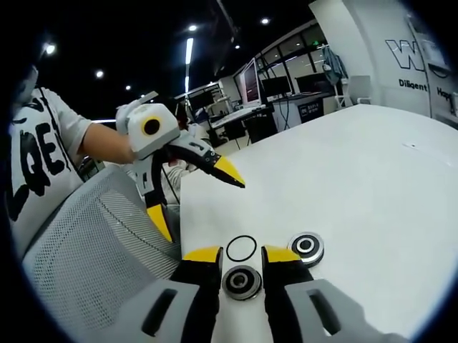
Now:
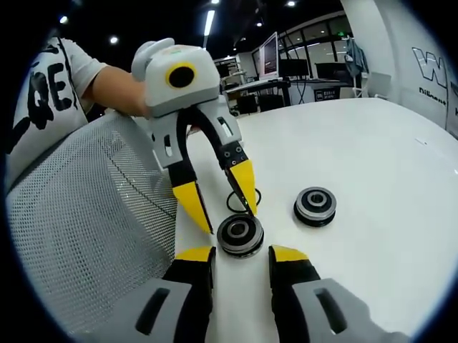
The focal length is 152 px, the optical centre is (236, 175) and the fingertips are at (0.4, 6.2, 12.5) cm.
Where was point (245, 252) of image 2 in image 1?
[246, 298]
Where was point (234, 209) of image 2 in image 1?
[233, 259]
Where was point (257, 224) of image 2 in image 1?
[254, 274]
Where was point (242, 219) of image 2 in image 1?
[241, 271]
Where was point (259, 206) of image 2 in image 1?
[254, 255]
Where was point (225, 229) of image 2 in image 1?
[228, 280]
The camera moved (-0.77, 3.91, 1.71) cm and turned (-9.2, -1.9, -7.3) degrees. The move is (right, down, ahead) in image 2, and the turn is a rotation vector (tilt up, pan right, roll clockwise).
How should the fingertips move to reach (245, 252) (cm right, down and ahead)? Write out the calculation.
Match in image 1: (246, 298)
Lens distortion: too large to triangulate
Depth by eye ≈ 11.7 cm
Right of the camera ≈ 0.7 cm
Down from the camera ≈ 6.6 cm
Offset = (right, down, depth) − fingertips = (0.7, 6.6, 11.7) − (0.4, 6.2, 12.5) = (0.3, 0.4, -0.8) cm
Between the fingers? yes
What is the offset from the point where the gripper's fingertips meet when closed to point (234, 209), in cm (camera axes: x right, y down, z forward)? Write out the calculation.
Match in image 1: (233, 259)
Lens distortion: too large to triangulate
Depth by eye ≈ 17.8 cm
Right of the camera = (x − centre x) × depth / focal length = (234 − 236) × 17.8 / 152 = -0.2 cm
Down from the camera = (y − centre y) × depth / focal length = (209 − 175) × 17.8 / 152 = 4.0 cm
Offset = (right, down, depth) − fingertips = (-0.2, 4.0, 17.8) − (0.4, 6.2, 12.5) = (-0.6, -2.2, 5.3) cm
Between the fingers? no
